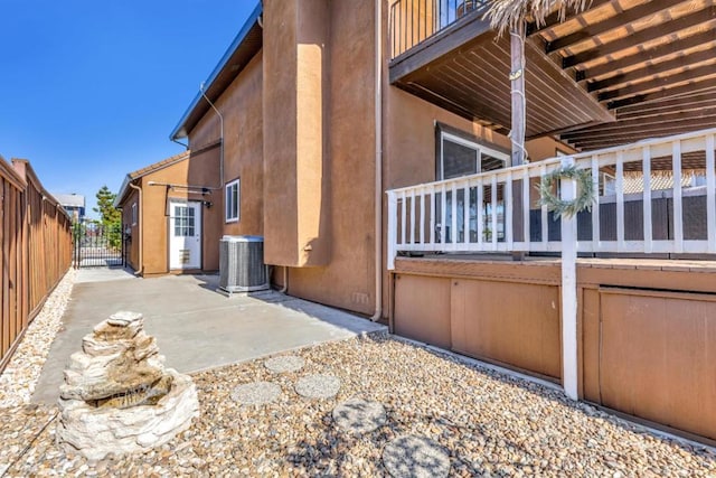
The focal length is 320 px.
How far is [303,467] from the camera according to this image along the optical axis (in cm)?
185

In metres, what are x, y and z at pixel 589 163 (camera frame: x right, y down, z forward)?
(2.00, -0.65, 2.79)

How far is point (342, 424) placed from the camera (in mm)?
2262

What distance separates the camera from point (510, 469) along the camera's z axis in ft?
5.97

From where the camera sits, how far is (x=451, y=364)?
3352mm

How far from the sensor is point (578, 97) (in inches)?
213

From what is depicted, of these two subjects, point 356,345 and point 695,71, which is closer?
point 356,345

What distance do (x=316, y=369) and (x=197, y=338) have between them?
1797 mm

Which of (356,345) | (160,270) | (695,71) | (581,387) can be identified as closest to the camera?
(581,387)

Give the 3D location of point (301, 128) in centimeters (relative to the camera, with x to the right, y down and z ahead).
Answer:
(-98, -193, 559)

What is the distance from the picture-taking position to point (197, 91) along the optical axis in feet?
36.8

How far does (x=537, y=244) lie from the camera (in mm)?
3059

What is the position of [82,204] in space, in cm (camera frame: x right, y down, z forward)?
(-3668, -461, 4278)

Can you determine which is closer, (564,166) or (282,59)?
(564,166)

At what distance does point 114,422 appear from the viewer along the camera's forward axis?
6.34ft

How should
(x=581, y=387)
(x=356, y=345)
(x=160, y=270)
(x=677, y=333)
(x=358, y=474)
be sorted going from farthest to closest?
(x=160, y=270)
(x=356, y=345)
(x=581, y=387)
(x=677, y=333)
(x=358, y=474)

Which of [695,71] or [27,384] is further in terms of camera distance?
[695,71]

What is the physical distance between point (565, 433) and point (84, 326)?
19.1 feet

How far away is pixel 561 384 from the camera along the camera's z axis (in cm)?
281

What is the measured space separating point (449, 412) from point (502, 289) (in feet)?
4.57

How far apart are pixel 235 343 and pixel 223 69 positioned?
8608 mm

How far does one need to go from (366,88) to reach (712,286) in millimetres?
4617

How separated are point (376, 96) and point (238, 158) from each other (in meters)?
5.76
